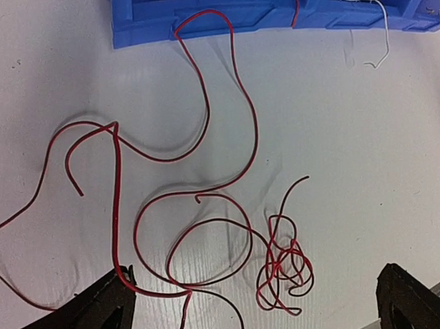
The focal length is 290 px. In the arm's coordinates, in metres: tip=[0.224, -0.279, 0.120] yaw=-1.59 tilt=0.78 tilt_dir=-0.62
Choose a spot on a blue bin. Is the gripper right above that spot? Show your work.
Blue bin: pixel (139, 25)
Where the gripper would land: (176, 237)
Gap right in the picture ≈ -0.044 m
Gap up in the picture ≈ 0.130 m
Picture right, in the arm's axes = (cos(yaw), sin(yaw)) = (cos(-1.59), sin(-1.59)) = (-0.019, -1.000)
Picture up, in the arm's axes = (-sin(yaw), cos(yaw)) = (1.000, -0.019)
Move = gap right * picture right + gap up * picture up = -0.044 * (-0.019, -1.000) + 0.130 * (1.000, -0.019) = (0.131, 0.042) m
Target = tip + move = (0.224, -0.279) + (0.131, 0.042) = (0.355, -0.237) m
Length of the move = sqrt(0.131^2 + 0.042^2) = 0.138 m
Lined up (within 0.02 m)? 0.138 >= 0.02, so no
